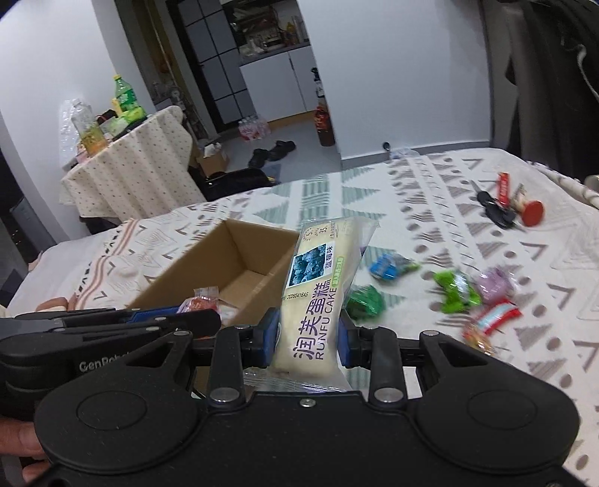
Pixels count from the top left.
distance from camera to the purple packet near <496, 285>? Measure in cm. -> 26
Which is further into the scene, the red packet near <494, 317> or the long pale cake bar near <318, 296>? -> red packet
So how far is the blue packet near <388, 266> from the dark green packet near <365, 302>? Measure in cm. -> 6
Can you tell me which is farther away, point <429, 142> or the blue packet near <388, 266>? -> point <429, 142>
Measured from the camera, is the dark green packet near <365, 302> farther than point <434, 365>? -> Yes
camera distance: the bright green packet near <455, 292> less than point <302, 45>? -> Yes
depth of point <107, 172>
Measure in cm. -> 74
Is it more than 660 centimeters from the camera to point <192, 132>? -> No
